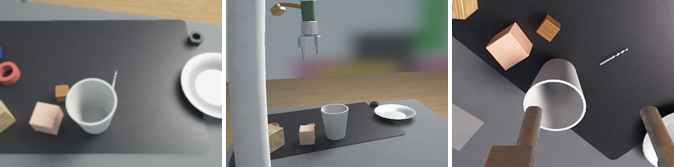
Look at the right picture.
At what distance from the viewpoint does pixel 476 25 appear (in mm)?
405

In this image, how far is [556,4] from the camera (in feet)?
1.259

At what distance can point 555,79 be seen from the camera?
0.344m

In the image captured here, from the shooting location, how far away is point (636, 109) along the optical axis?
0.474 meters

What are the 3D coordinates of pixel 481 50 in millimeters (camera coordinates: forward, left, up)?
(426, 130, 53)

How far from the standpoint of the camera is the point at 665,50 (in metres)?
0.413

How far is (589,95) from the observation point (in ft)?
1.515

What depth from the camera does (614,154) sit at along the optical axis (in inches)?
20.94

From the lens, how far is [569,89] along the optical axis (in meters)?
0.443

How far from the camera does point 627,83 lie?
1.466 feet
